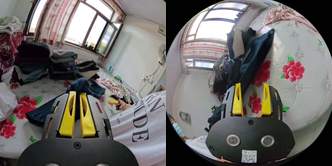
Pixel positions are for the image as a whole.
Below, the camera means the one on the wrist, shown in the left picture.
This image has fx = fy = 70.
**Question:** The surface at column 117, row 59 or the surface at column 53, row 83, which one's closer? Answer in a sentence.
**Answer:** In the comparison between the surface at column 53, row 83 and the surface at column 117, row 59, the closer to the camera is the surface at column 53, row 83.

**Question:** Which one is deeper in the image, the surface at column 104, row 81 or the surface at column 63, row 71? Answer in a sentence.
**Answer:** Of the surface at column 63, row 71 and the surface at column 104, row 81, the more distant from the viewpoint is the surface at column 104, row 81.

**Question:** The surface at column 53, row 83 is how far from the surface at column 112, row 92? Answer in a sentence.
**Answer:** The surface at column 112, row 92 and the surface at column 53, row 83 are 97.7cm apart.

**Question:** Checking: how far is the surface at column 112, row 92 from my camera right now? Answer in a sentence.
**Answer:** The image puts the surface at column 112, row 92 at a depth of 117.4cm.

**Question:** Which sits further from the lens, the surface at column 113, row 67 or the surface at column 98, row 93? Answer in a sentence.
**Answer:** Of the surface at column 98, row 93 and the surface at column 113, row 67, the camera is farther from the surface at column 113, row 67.

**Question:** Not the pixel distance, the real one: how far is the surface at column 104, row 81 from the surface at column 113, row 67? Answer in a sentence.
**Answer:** The distance from the surface at column 104, row 81 to the surface at column 113, row 67 is 140.1cm.

